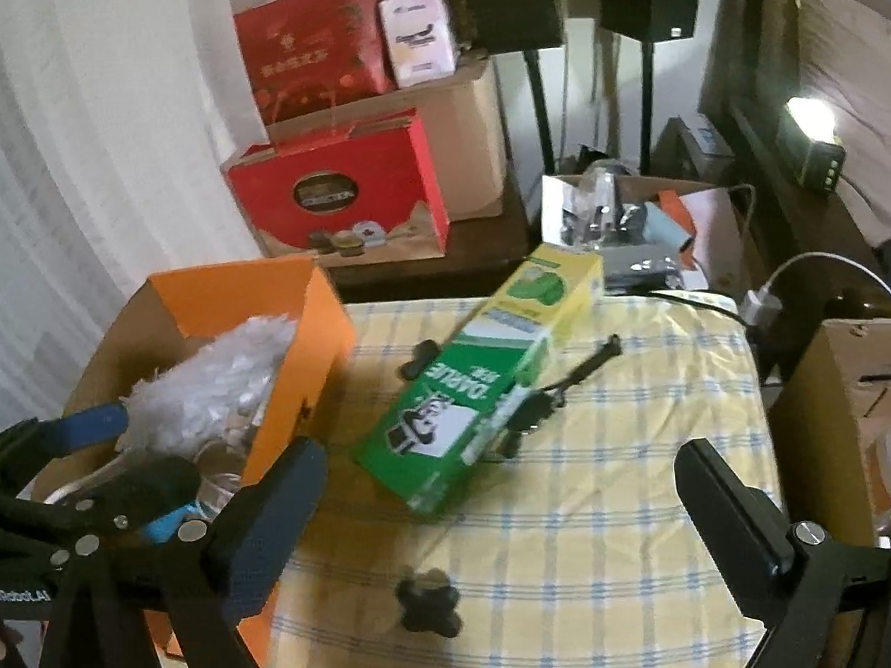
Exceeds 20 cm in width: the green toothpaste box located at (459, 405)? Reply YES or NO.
NO
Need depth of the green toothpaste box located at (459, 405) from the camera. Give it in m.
0.263
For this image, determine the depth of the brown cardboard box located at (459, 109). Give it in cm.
61.9
